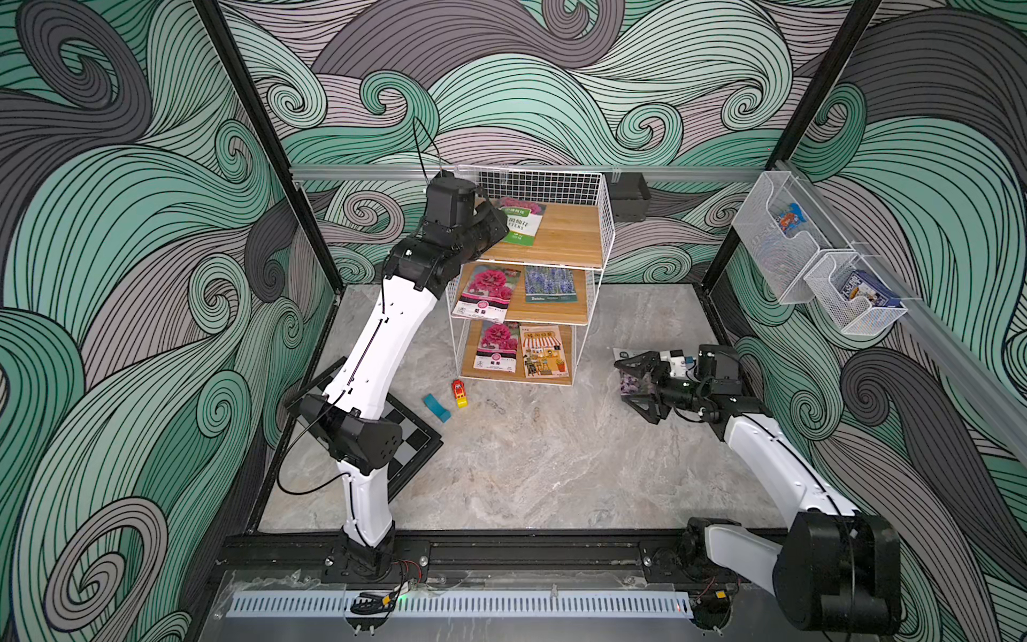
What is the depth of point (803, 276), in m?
0.754
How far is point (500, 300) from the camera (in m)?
0.851
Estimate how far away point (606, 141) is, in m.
0.933
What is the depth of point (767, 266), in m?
0.858
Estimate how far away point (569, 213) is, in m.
0.801
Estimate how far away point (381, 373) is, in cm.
48.0
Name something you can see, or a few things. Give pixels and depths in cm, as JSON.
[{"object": "black box on rail", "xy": [630, 196], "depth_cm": 97.5}, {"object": "teal toy block", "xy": [428, 399], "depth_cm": 97.7}, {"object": "blue red item in bin", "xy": [794, 216], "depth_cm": 84.1}, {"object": "blue packet in bin", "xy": [856, 282], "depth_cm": 68.7}, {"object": "red yellow toy car", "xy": [458, 387], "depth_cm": 97.8}]
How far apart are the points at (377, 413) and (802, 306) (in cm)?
94.4
